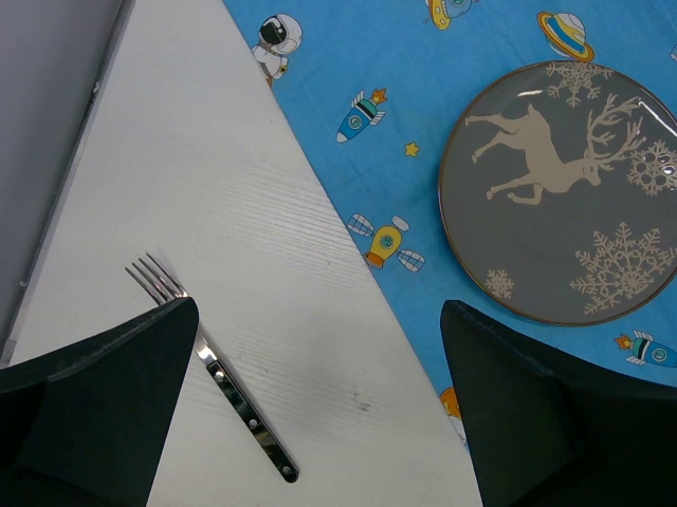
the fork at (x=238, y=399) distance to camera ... 32.4 centimetres
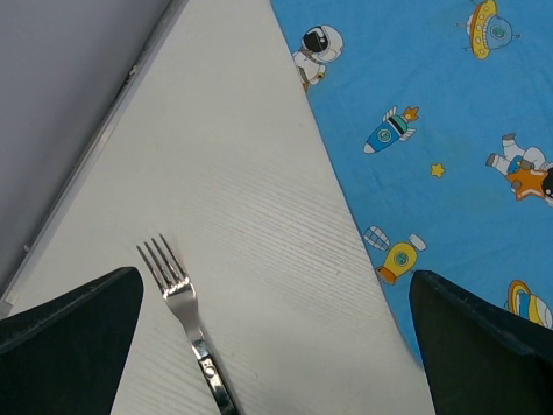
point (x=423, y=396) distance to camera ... 33.4 centimetres
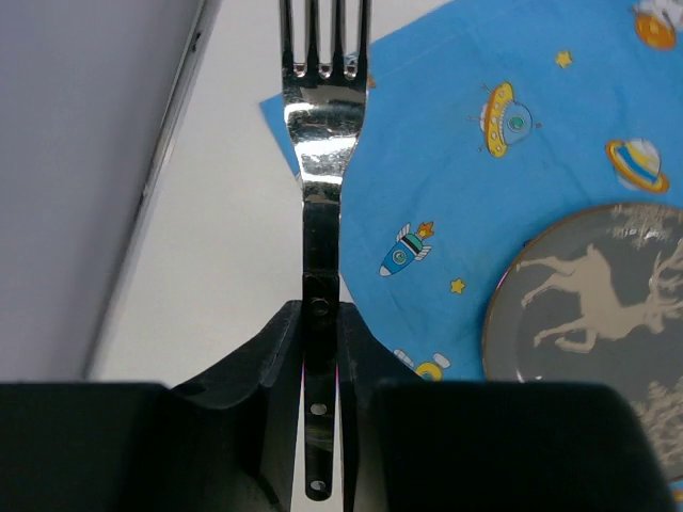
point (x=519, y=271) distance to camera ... 31.4 centimetres
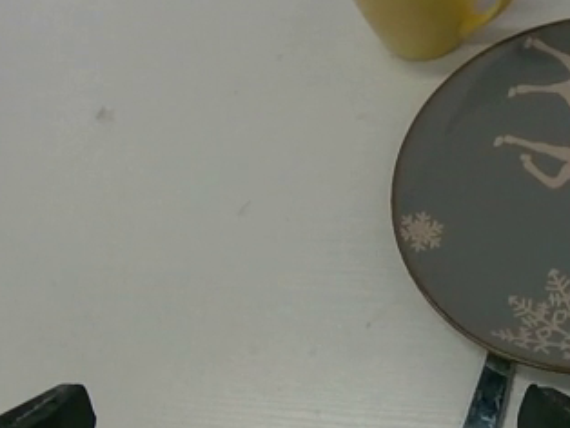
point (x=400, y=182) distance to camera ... 41.1 centimetres
